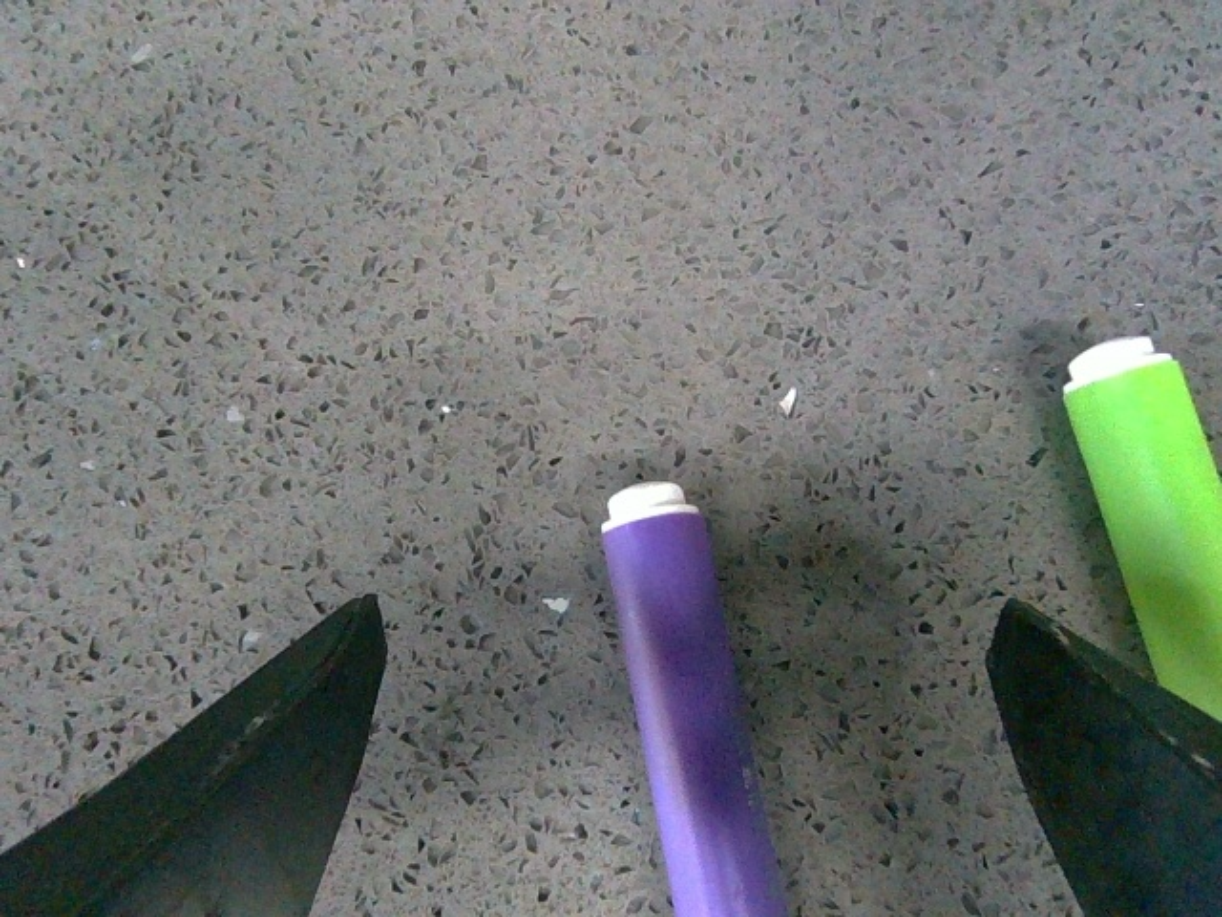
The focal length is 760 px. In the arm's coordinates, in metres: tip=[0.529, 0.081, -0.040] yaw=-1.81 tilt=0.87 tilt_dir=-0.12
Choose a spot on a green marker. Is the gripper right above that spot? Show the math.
Green marker: pixel (1135, 419)
Where the gripper would land: (679, 639)
Error right in the picture ≈ 0.068 m
Error up in the picture ≈ 0.031 m
Picture right, in the arm's axes = (cos(yaw), sin(yaw)) = (cos(-1.81), sin(-1.81)) = (-0.237, -0.972)
Picture up, in the arm's axes = (-sin(yaw), cos(yaw)) = (0.972, -0.237)
Move = error right × picture right + error up × picture up = 0.068 × (-0.237, -0.972) + 0.031 × (0.972, -0.237) = (0.014, -0.073) m
Goal = tip + move = (0.529, 0.081) + (0.014, -0.073) = (0.543, 0.008) m
Length of the move = √(0.014² + (-0.073)²) = 0.074 m
Lined up (within 0.02 m)? 0.074 ≥ 0.02, so no
